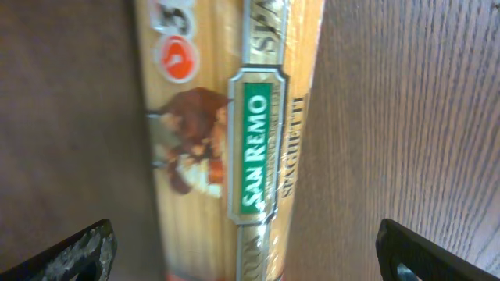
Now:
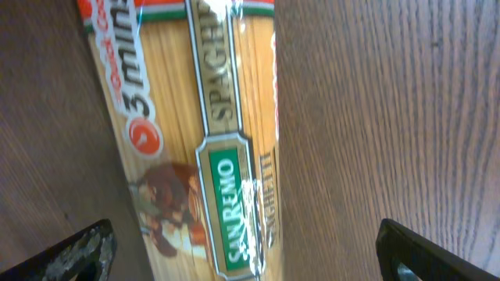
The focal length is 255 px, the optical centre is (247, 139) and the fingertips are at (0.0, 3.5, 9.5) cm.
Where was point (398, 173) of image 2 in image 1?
[422, 142]
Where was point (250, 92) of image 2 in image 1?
[296, 26]
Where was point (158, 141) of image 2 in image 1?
[192, 64]
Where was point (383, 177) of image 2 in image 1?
[407, 144]
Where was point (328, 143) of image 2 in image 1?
[359, 101]
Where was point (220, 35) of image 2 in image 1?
out of view
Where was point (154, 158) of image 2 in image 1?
[183, 83]
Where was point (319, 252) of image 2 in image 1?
[327, 214]
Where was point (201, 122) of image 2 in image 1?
[241, 50]
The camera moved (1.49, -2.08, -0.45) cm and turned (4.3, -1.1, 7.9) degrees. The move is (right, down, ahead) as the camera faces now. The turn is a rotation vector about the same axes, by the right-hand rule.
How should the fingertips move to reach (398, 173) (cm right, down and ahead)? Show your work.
Match in image 1: (422, 142)
Lens distortion: small
With the camera's turn undone = (422, 142) rotated by (-4.3, 1.1, -7.9) degrees = (429, 136)
Shift in y = 136 − 173 = -37 px
Pixels from centre = 136 − 139 = -3 px
Depth = (focal length × move down − pixels from centre × move ahead) / shift = (255 × (-2.08) − (-3) × (-0.45)) / (-37) = (-530.4 − 1.35) / (-37) = -531.75 / (-37) = 14.4 cm
Right of the camera = (x − centre x) × depth / focal length = (398 − 247) × 14.4 / 255 = 8.5 cm
Down from the camera = (y − centre y) × depth / focal length = (173 − 139) × 14.4 / 255 = 1.9 cm
Offset = (right, down, depth) − fingertips = (8.5, 1.9, 14.4) − (0.0, 3.5, 9.5) = (8.5, -1.6, 4.9) cm
Between the fingers? no
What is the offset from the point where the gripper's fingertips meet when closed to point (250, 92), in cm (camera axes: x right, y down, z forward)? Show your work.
Match in image 1: (296, 26)
Lens distortion: small
With the camera's turn undone = (296, 26) rotated by (-4.3, 1.1, -7.9) degrees = (285, 42)
Shift in y = 42 − 92 = -50 px
Pixels from centre = 42 − 139 = -97 px
Depth = (focal length × move down − pixels from centre × move ahead) / shift = (255 × (-2.08) − (-97) × (-0.45)) / (-50) = (-530.4 − 43.65) / (-50) = -574.05 / (-50) = 11.5 cm
Right of the camera = (x − centre x) × depth / focal length = (250 − 247) × 11.5 / 255 = 0.1 cm
Down from the camera = (y − centre y) × depth / focal length = (92 − 139) × 11.5 / 255 = -2.1 cm
Offset = (right, down, depth) − fingertips = (0.1, -2.1, 11.5) − (0.0, 3.5, 9.5) = (0.1, -5.6, 2.0) cm
Between the fingers? no
